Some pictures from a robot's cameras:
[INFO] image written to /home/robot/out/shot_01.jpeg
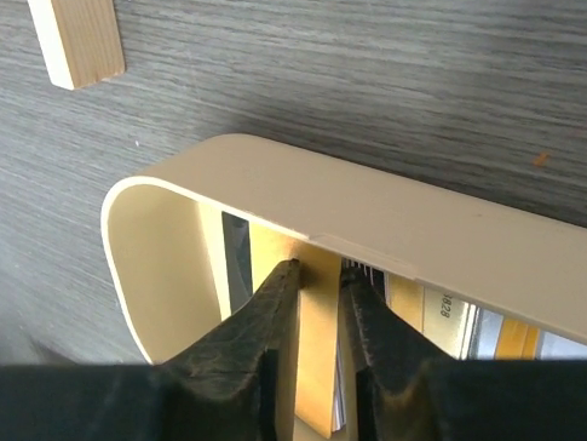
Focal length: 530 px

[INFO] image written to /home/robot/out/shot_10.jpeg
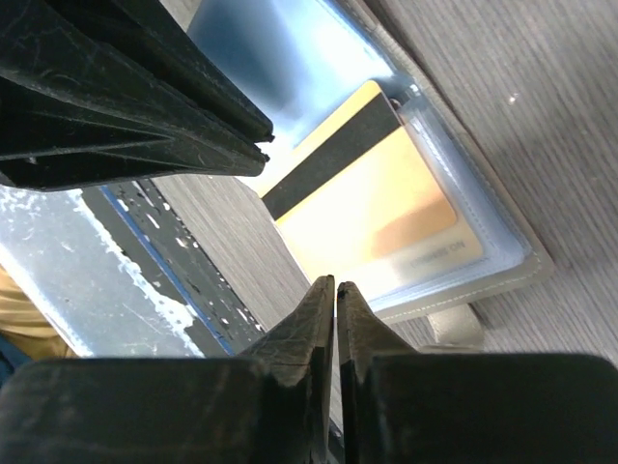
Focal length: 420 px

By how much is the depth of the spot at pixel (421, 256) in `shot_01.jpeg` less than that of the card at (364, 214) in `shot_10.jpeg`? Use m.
0.051 m
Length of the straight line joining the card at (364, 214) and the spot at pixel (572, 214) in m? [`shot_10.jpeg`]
0.070 m
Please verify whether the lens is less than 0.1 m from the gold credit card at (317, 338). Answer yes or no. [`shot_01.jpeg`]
no
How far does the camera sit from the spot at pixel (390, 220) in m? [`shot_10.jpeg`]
0.150 m
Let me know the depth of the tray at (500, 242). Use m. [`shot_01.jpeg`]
0.109 m
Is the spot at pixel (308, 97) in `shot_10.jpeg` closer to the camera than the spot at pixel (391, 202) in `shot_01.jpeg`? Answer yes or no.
no
